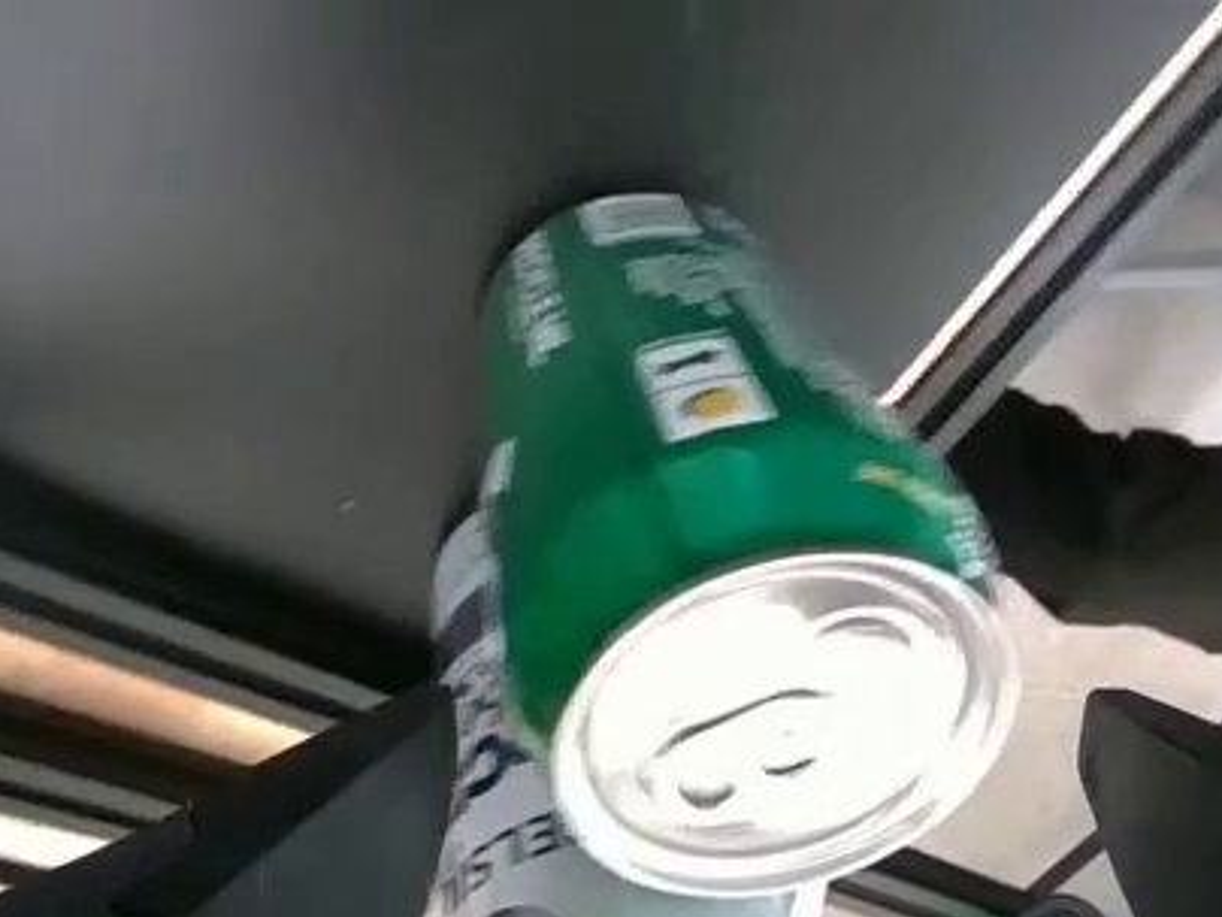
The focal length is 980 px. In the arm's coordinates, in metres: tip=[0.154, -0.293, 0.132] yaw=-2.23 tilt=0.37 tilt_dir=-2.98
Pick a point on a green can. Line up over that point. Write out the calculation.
Green can: at (730, 609)
Going straight down, the gripper lands at: (757, 702)
Gap right in the picture ≈ -0.003 m
Gap up in the picture ≈ 0.014 m
Picture right, in the arm's axes = (cos(yaw), sin(yaw)) = (cos(-2.23), sin(-2.23)) = (-0.612, -0.790)
Picture up, in the arm's axes = (-sin(yaw), cos(yaw)) = (0.790, -0.612)
Move = gap right × picture right + gap up × picture up = -0.003 × (-0.612, -0.790) + 0.014 × (0.790, -0.612) = (0.013, -0.006) m
New position = tip + move = (0.154, -0.293) + (0.013, -0.006) = (0.167, -0.299) m
Length of the move = √(0.013² + (-0.006)²) = 0.014 m
Lined up before moving (within 0.02 m)? 0.014 < 0.02, so yes
